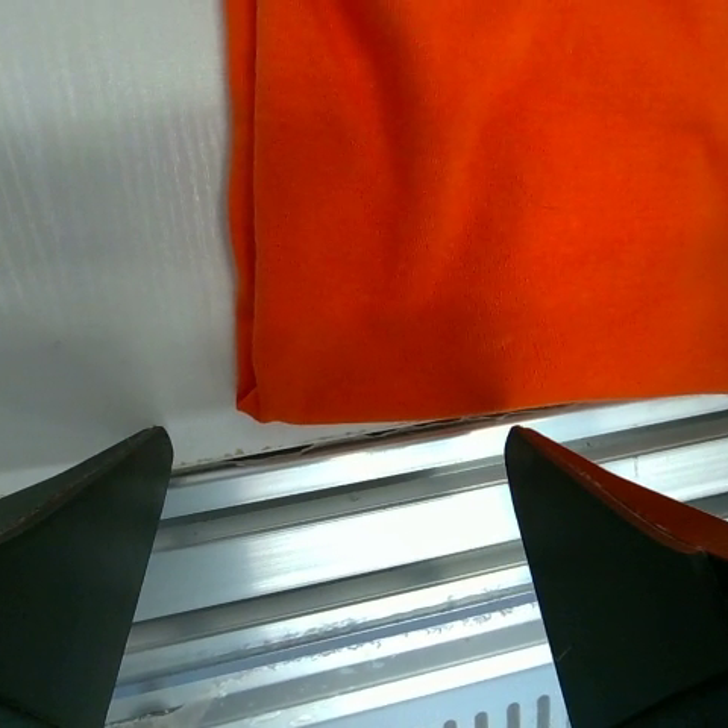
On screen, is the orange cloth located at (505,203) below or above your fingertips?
In the 2D image, the orange cloth located at (505,203) is above the fingertips.
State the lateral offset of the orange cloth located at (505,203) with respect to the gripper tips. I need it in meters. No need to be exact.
Seen from the wrist camera, the orange cloth located at (505,203) is offset from the fingertips by 0.05 m to the right.
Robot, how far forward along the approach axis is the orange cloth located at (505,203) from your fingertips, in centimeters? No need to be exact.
For the fingertips to be even with the orange cloth located at (505,203), the arm must advance 5 cm.
